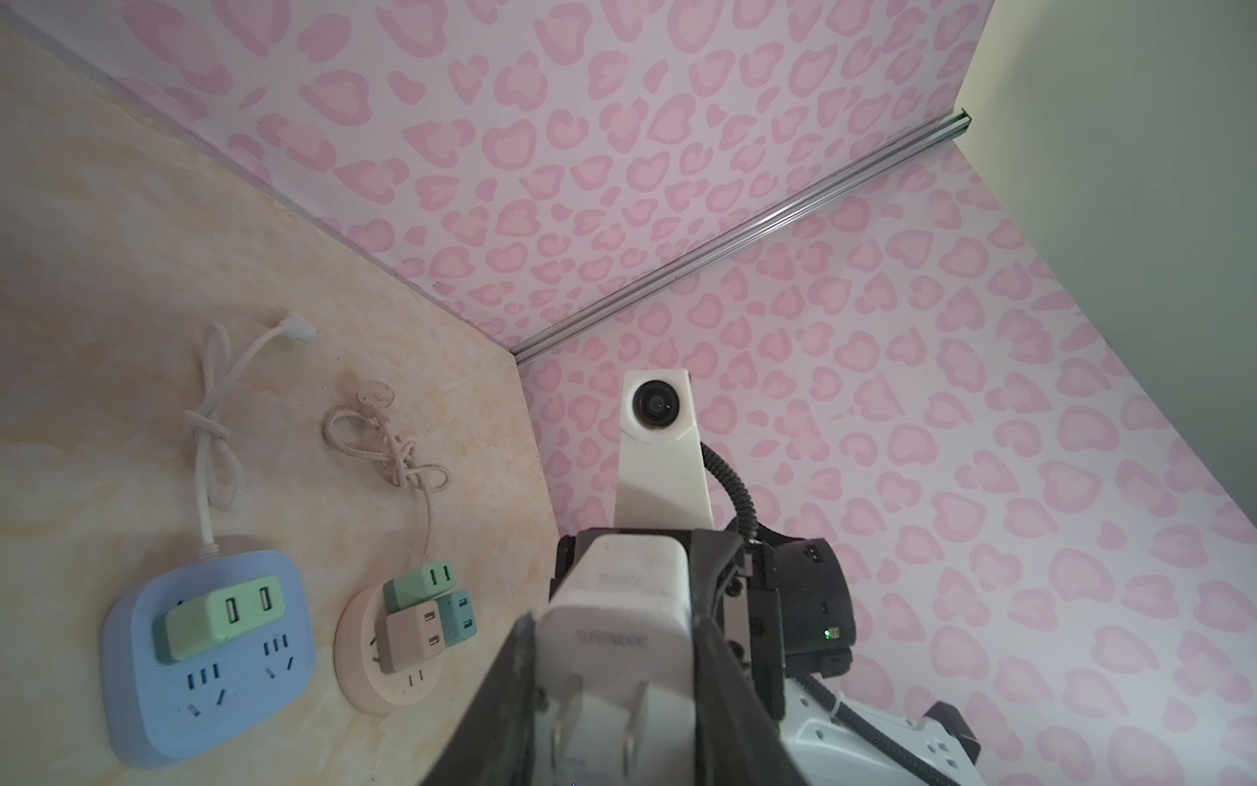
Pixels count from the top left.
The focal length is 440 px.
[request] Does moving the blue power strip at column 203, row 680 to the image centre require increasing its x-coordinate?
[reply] Yes
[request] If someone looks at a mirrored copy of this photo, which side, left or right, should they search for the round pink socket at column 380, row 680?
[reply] Right
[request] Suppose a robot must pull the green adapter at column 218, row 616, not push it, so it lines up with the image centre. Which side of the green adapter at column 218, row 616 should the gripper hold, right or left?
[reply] Right
